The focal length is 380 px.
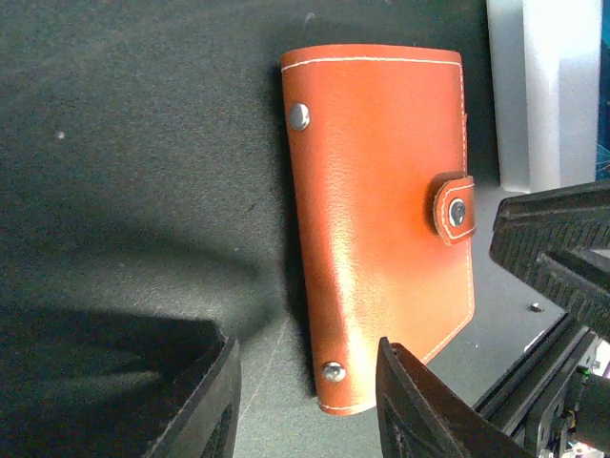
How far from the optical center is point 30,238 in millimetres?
68

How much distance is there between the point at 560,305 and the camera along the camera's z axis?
0.120 metres

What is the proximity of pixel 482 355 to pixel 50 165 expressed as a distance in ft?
0.741

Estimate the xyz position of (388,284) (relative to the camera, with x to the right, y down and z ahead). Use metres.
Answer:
(0.025, 0.016, 0.114)

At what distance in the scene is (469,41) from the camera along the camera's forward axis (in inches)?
6.55

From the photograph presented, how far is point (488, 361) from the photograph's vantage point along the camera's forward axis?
22.2cm

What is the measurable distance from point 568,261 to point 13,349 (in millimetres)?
152

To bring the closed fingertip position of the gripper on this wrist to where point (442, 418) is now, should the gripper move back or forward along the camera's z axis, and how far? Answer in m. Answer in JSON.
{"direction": "back", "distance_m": 0.039}

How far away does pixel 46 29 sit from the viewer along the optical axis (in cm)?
6.6

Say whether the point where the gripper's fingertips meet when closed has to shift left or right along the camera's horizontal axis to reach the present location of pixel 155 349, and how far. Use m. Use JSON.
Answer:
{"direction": "left", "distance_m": 0.035}

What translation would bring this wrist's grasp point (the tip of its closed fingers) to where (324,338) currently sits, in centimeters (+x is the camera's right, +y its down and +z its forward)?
(0.5, -0.2, 1.3)

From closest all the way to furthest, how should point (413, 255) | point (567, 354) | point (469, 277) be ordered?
point (413, 255) < point (469, 277) < point (567, 354)

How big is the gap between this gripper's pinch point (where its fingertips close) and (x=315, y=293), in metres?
0.019

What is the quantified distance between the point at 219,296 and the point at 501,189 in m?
0.176

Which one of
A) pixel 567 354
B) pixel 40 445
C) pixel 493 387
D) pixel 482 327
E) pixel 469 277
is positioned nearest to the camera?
pixel 40 445

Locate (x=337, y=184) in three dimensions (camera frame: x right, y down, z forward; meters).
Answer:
(0.008, -0.012, 0.098)

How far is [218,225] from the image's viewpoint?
0.306 feet

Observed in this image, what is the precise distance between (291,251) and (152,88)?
0.055 meters

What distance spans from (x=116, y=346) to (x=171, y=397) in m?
0.025

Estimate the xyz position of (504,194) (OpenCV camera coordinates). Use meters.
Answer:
(0.112, -0.021, 0.210)

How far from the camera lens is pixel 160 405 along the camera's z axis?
0.060 m

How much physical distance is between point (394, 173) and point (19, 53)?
0.292 ft

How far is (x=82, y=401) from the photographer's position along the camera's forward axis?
0.077m

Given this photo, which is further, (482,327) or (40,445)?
(482,327)

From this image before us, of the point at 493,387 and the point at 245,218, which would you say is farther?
the point at 493,387

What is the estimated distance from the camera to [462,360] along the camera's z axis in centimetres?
19.8

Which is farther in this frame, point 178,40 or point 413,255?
point 413,255
